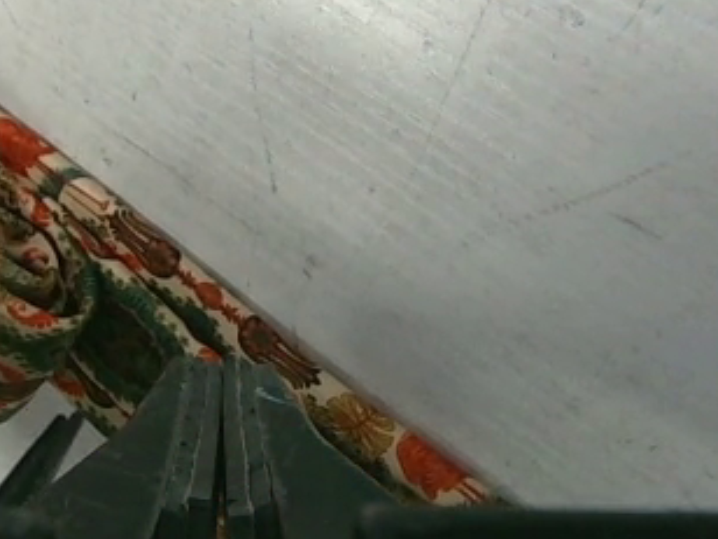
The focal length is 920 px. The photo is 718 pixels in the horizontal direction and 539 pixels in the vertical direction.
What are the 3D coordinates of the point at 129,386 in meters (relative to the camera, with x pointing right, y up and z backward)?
(-0.051, -0.026, -0.200)

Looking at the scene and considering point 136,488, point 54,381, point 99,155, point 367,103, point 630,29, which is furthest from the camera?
point 54,381

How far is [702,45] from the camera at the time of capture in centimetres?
13.1

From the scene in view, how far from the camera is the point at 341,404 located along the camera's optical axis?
181 mm

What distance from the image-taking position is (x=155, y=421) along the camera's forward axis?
0.340ft

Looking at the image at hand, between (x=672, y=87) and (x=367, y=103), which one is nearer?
(x=672, y=87)

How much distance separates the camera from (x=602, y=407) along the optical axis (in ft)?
0.532

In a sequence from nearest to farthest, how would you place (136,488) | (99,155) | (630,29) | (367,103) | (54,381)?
(136,488), (630,29), (367,103), (99,155), (54,381)

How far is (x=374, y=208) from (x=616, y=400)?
5.1cm

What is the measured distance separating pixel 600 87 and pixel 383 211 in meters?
0.043

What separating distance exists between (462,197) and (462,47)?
25 mm

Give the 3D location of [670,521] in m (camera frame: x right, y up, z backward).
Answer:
(0.011, -0.009, -0.034)

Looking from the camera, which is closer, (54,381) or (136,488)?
(136,488)

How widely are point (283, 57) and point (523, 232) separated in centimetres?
5.0

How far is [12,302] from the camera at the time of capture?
181mm

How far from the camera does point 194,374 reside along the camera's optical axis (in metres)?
0.124

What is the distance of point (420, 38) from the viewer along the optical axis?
14.7 centimetres

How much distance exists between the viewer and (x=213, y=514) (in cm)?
8.8

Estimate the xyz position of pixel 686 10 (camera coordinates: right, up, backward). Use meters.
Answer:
(0.044, 0.035, -0.129)

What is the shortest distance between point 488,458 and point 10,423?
136 mm

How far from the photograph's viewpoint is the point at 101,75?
0.583 feet

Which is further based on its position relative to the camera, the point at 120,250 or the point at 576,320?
the point at 120,250

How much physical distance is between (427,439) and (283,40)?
0.080 metres
